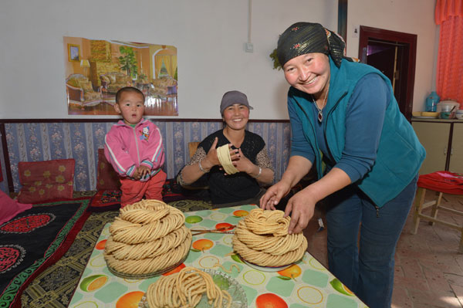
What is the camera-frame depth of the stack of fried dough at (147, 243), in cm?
82.2
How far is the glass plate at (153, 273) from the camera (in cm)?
81.1
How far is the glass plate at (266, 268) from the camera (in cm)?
83.8
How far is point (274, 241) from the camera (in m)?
0.868
